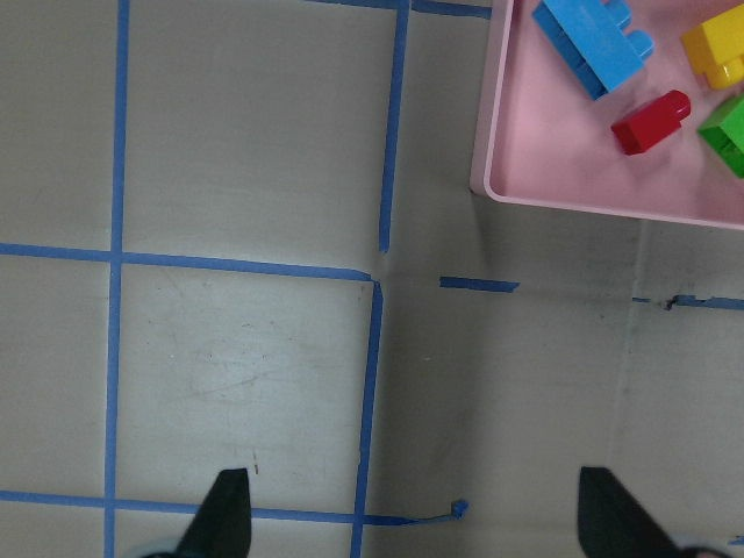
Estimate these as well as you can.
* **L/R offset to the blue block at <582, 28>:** Right 15 centimetres
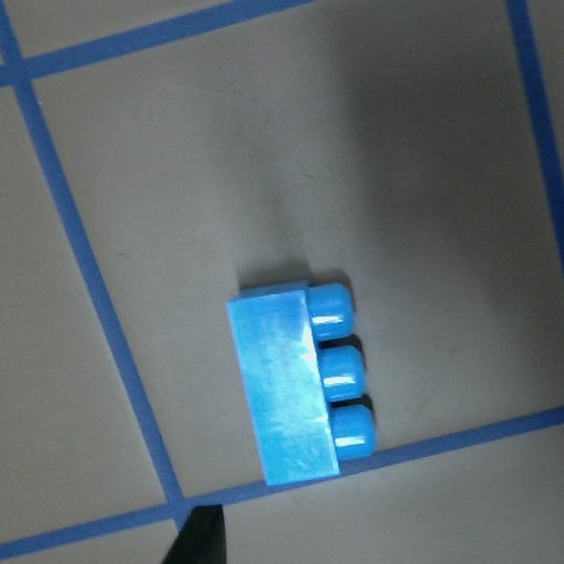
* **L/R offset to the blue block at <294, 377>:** Left 4 centimetres
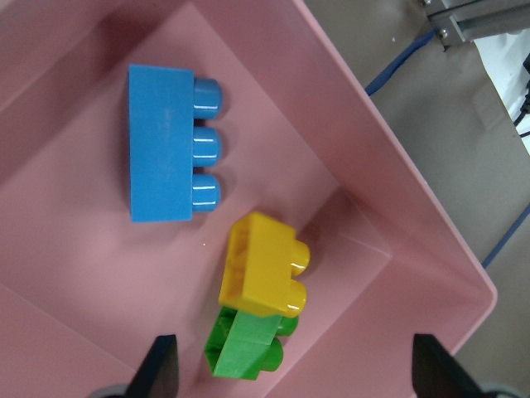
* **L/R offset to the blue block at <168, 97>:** Left 7 centimetres
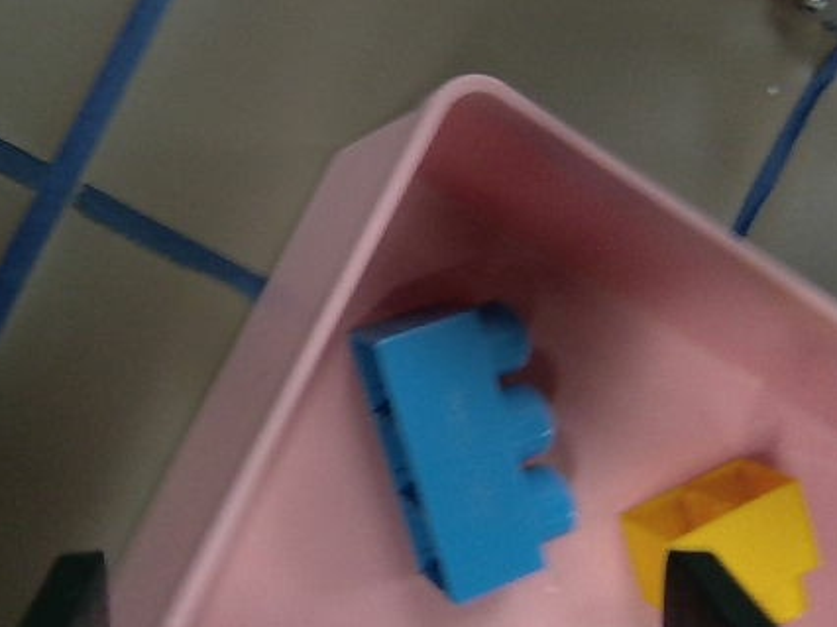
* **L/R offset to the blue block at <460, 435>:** Right 3 centimetres
